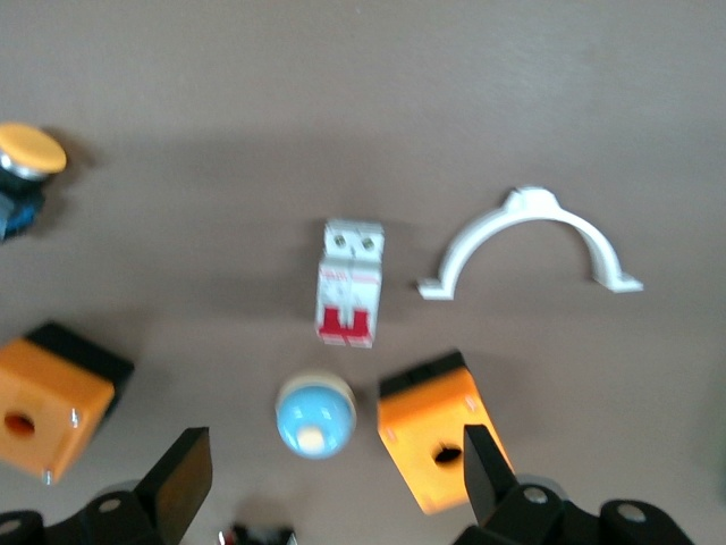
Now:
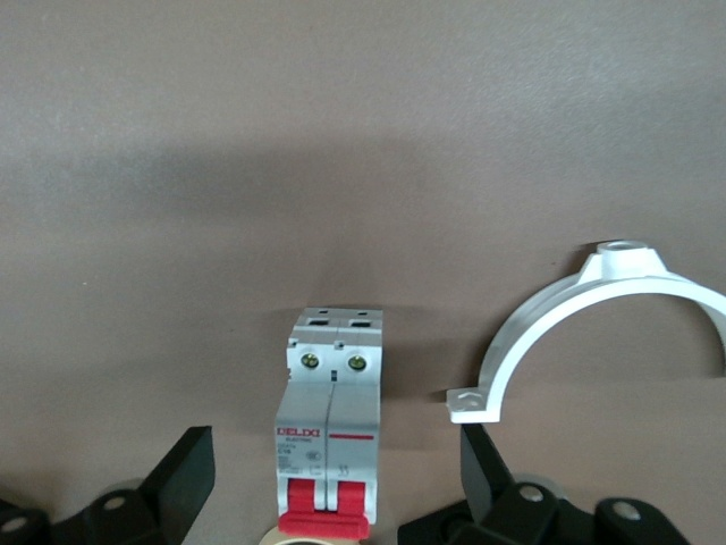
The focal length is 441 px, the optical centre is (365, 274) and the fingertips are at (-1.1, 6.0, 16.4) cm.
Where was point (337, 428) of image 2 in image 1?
[357, 271]
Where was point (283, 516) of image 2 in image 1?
[320, 331]
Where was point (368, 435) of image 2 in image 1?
[374, 278]
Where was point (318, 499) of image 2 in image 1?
[342, 321]
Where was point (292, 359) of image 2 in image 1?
[328, 240]
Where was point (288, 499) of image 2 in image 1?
[324, 319]
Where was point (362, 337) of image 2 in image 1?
[371, 229]
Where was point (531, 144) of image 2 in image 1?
[482, 121]
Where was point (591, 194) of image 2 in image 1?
[515, 155]
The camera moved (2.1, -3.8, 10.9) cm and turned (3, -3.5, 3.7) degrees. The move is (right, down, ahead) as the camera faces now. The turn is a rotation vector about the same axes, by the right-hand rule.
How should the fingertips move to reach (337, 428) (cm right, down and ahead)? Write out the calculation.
Match in image 1: (357, 271)
Lens distortion: small
Corrected for the turn = (357, 271) rotated by (-3, 3.5, -3.7) degrees = (385, 294)
Disparity in y = 294 - 428 = -134 px
Pixels from centre = 294 - 274 = 20 px
Depth = (focal length · move down - pixels from centre · move ahead) / disparity = (441 · (-3.8) - 20 · 10.9) / (-134) = (-1675.8 - 218) / (-134) = -1893.8 / (-134) = 14.1 cm
Right of the camera = (x - centre x) · depth / focal length = (337 - 365) · 14.1 / 441 = -0.9 cm
Down from the camera = (y - centre y) · depth / focal length = (428 - 274) · 14.1 / 441 = 4.9 cm
From the fingertips = (right, down, depth) - fingertips = (-0.9, 4.9, 14.1) - (-1.1, 6.0, 16.4) = (0.2, -1.1, -2.3) cm
Would closing now pinch that exact spot? maybe
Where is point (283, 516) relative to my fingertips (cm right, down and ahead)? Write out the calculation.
Match in image 1: (320, 331)
Lens distortion: small
Corrected for the turn = (320, 331) rotated by (-3, 3.5, -3.7) degrees = (351, 356)
Disparity in y = 356 - 516 = -160 px
Pixels from centre = 356 - 274 = 82 px
Depth = (focal length · move down - pixels from centre · move ahead) / disparity = (441 · (-3.8) - 82 · 10.9) / (-160) = (-1675.8 - 893.8) / (-160) = -2569.6 / (-160) = 16.1 cm
Right of the camera = (x - centre x) · depth / focal length = (283 - 365) · 16.1 / 441 = -3.0 cm
Down from the camera = (y - centre y) · depth / focal length = (516 - 274) · 16.1 / 441 = 8.8 cm
From the fingertips = (right, down, depth) - fingertips = (-3.0, 8.8, 16.1) - (-1.1, 6.0, 16.4) = (-1.9, 2.8, -0.3) cm
Would closing now pinch that exact spot? no
